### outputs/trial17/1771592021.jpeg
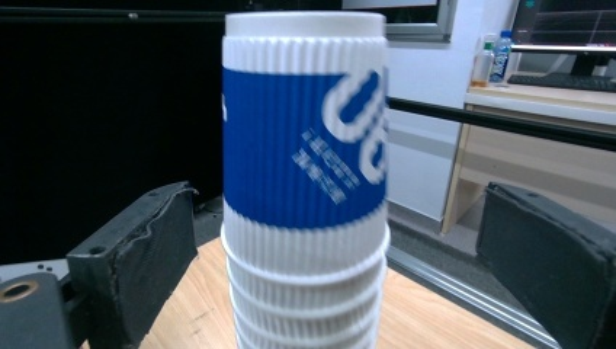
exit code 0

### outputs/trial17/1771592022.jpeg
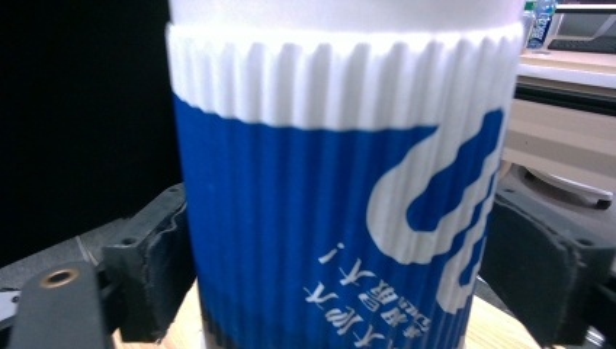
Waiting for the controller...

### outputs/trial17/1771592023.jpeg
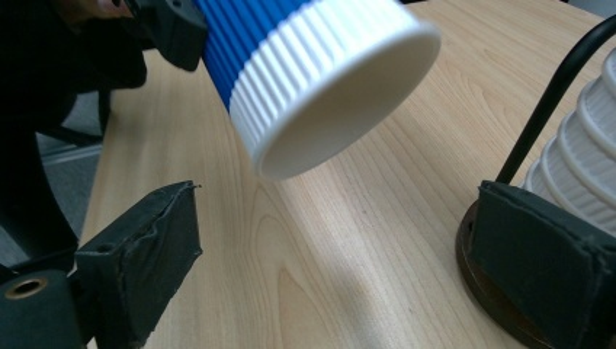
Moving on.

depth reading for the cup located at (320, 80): 8.4 centimeters
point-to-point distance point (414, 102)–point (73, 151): 130.6 centimeters
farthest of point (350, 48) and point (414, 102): point (414, 102)
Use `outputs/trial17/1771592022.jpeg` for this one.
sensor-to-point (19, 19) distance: 81.5 centimeters
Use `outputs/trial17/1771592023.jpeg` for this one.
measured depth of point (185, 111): 31.4 centimeters
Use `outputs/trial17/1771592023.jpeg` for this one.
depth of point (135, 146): 28.0 centimeters
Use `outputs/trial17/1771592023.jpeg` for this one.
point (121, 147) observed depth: 28.0 centimeters
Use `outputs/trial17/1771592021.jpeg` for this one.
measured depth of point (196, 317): 45.9 centimeters
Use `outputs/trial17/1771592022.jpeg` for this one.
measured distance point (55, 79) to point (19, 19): 16.1 centimeters
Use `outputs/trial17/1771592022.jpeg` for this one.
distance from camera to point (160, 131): 122.0 centimeters
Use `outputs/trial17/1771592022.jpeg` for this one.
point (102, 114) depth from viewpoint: 105.1 centimeters
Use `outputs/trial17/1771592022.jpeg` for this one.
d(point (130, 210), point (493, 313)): 129.9 centimeters
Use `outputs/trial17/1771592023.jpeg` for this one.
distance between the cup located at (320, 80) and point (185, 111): 26.5 centimeters
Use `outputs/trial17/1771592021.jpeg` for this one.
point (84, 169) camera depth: 110.1 centimeters
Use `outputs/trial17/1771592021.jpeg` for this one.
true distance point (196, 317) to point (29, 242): 97.8 centimeters
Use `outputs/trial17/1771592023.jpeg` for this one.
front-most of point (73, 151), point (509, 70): point (509, 70)
